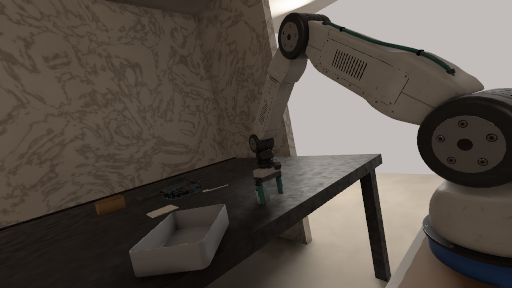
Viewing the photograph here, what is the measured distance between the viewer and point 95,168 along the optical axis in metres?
1.80

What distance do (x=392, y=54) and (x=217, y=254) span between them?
604 millimetres

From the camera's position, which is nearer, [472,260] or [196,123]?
[472,260]

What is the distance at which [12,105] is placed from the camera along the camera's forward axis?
1.52 metres

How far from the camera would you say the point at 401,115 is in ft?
1.31

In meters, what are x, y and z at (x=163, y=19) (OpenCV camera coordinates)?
(-0.887, -1.193, 2.231)

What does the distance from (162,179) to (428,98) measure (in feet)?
6.40

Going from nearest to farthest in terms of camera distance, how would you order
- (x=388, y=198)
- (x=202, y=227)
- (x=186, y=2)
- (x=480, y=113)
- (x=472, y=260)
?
(x=480, y=113)
(x=472, y=260)
(x=202, y=227)
(x=186, y=2)
(x=388, y=198)

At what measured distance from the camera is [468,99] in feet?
1.01

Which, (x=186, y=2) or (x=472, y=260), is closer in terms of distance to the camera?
(x=472, y=260)

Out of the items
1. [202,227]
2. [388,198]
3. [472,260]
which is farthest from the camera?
[388,198]

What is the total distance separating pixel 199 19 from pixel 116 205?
203.2 centimetres

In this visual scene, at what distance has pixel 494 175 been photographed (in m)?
0.30

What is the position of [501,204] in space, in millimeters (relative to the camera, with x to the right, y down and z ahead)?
(309, 76, 293)

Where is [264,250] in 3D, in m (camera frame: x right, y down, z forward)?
(0.074, 0.931, 2.033)

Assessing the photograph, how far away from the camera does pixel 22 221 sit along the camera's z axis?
1.42 metres

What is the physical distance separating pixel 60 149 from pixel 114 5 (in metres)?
1.26

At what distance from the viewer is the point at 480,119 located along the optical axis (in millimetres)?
298

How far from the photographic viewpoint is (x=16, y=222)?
1504 mm

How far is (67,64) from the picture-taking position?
5.667ft

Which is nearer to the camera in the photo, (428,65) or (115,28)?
(428,65)

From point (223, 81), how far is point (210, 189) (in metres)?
1.37

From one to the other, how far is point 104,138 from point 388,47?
2.04 metres
